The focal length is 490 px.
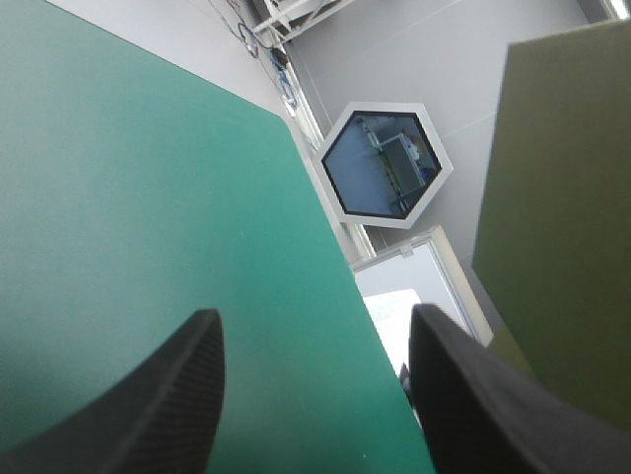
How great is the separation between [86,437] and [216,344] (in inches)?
1.70

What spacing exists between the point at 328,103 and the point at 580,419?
1.09m

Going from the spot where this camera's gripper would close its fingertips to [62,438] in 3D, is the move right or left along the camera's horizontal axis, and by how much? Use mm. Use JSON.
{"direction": "left", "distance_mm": 36}

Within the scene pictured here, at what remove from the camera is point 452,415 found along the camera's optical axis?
8.9 cm

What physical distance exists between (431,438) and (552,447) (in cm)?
4.5

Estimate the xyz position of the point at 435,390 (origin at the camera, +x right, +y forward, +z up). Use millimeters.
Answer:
(25, 99, -36)

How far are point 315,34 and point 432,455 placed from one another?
112.6 centimetres

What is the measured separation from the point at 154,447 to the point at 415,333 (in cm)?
6.0

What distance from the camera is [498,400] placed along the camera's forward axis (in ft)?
0.25

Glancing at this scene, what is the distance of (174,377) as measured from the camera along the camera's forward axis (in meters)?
0.09

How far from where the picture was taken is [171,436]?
0.269 ft

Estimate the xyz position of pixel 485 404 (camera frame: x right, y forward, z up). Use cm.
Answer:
(2.6, 7.5, -2.9)

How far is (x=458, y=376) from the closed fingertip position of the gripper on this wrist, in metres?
0.04

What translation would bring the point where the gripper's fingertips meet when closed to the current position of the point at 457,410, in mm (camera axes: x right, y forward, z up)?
(24, -34, -3)

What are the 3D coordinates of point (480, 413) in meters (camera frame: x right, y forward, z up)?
(0.026, 0.075, -0.030)

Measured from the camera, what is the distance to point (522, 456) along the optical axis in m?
0.06

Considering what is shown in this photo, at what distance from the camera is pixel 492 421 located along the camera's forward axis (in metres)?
0.07

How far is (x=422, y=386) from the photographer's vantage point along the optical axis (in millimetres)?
108

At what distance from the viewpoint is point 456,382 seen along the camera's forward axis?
3.39 inches

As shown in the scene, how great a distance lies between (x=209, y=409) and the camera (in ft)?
0.35
